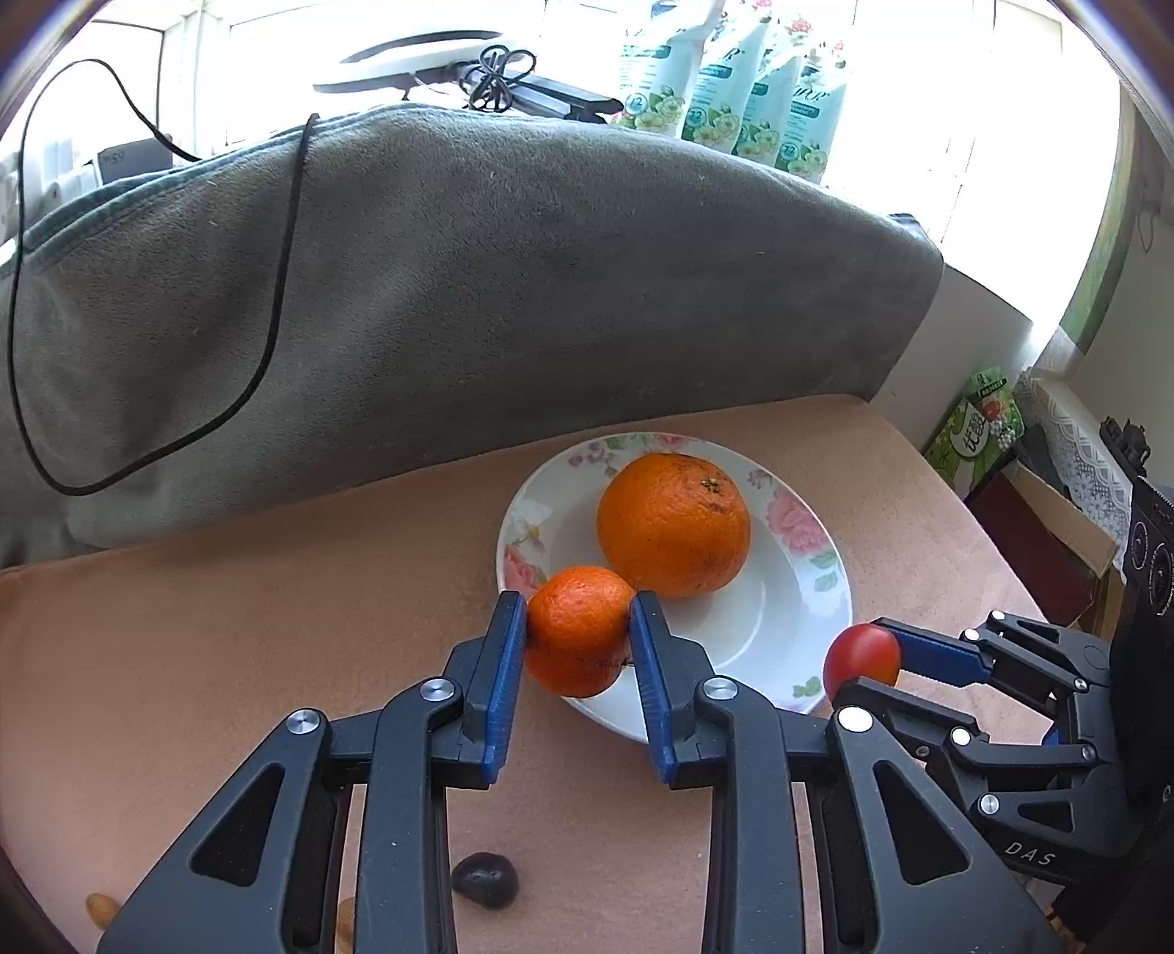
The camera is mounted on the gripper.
1. To slide the large round orange at (670, 518) toward the red tomato at (862, 650), which way do I push it, right or left, from the camera's view?
Options: right | left
right
2. If this photo were converted to a disparity image with closer points shown lighter, which would be darker, the red tomato at (862, 650) or the large round orange at (670, 518)?
Options: the red tomato | the large round orange
the large round orange
3. Would the large round orange at (670, 518) lead if the large round orange at (670, 518) and the red tomato at (862, 650) got reeled in toward the camera together?
Options: no | yes
no
4. If the picture were mirrored vertically, on which side of the red tomato at (862, 650) would the large round orange at (670, 518) show up, right or left?
Options: left | right
left
